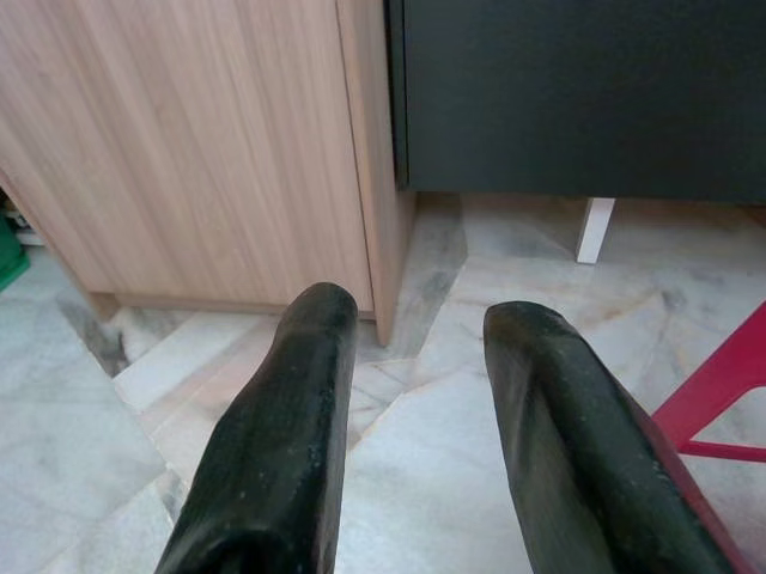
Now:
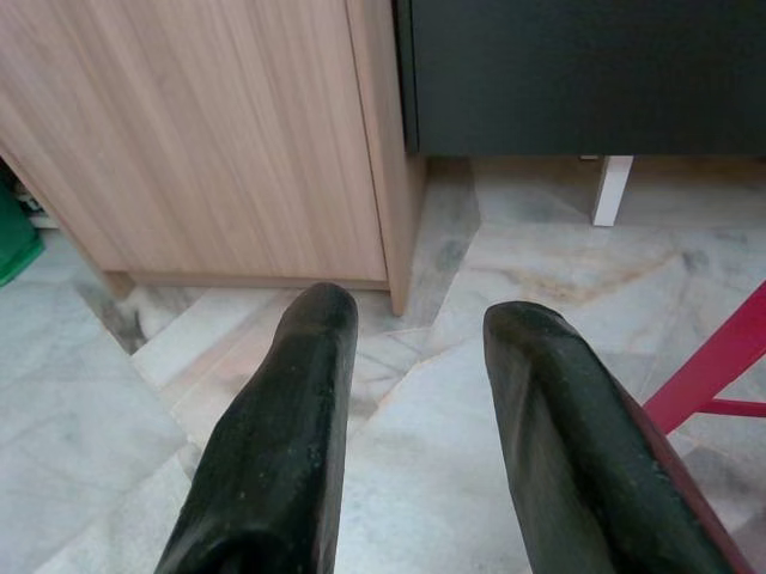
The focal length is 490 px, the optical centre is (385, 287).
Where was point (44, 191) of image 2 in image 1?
[34, 211]
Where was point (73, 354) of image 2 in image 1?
[53, 375]
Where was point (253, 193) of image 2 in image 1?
[244, 221]
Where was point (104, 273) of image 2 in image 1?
[90, 293]
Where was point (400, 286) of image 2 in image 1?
[386, 316]
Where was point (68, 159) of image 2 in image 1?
[61, 181]
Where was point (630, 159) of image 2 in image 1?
[612, 199]
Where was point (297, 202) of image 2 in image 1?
[287, 232]
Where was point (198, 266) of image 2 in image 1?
[185, 290]
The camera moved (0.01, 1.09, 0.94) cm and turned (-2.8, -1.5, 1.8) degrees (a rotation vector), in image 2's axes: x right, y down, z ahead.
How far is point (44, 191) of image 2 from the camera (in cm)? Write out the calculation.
Match in image 1: (34, 211)
Lens distortion: small
Corrected for the turn = (34, 211) rotated by (2.8, 1.5, -1.8) degrees = (48, 199)
Disparity in y = 199 − 191 = 8 px, too small to triangulate
Depth ≈ 76.8 cm
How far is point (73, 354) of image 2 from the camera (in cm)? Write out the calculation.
Match in image 1: (53, 375)
Lens distortion: small
Corrected for the turn = (53, 375) rotated by (2.8, 1.5, -1.8) degrees = (76, 359)
Disparity in y = 359 − 354 = 5 px, too small to triangulate
Depth ≈ 87.6 cm
